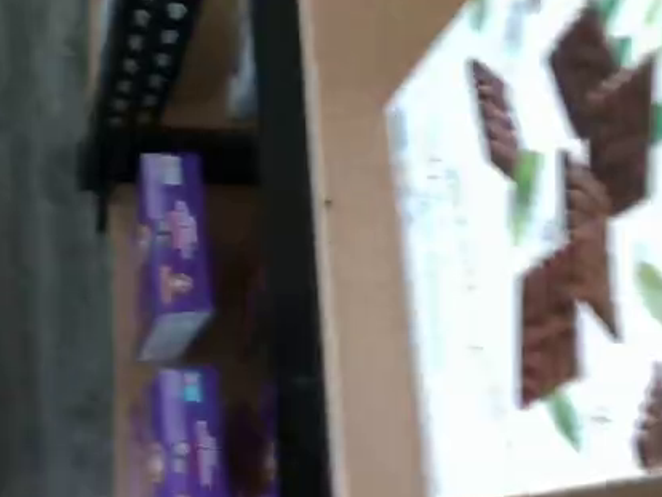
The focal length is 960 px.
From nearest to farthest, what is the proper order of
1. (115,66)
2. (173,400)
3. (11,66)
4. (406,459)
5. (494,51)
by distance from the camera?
(494,51) < (406,459) < (173,400) < (115,66) < (11,66)

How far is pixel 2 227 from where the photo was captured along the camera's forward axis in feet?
3.426

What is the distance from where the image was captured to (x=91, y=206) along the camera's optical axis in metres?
1.082

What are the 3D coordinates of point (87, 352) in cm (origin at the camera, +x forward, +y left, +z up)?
(102.6, 26.0, -11.1)

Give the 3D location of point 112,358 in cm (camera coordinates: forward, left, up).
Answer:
(103.2, 23.4, -11.8)

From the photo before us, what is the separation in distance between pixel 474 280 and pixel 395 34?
121 millimetres

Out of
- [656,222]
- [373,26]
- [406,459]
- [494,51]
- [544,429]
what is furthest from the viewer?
[373,26]

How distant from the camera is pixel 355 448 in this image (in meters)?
0.306

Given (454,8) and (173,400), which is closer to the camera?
(454,8)

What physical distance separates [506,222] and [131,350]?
0.753 metres

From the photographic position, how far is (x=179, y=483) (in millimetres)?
731

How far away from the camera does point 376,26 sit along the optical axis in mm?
356

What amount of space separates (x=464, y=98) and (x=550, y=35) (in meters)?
0.049

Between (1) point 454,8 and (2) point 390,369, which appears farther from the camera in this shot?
(1) point 454,8

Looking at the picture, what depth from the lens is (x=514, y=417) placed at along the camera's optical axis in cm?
25.5

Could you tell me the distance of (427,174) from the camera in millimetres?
310

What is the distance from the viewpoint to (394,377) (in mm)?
318

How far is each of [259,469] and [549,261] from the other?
0.636 metres

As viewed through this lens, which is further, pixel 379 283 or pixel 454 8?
pixel 454 8

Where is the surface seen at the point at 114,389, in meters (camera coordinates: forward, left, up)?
(0.945, 0.213, -0.138)

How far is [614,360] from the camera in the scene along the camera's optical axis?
212mm

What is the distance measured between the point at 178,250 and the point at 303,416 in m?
0.466

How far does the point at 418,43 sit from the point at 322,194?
73mm
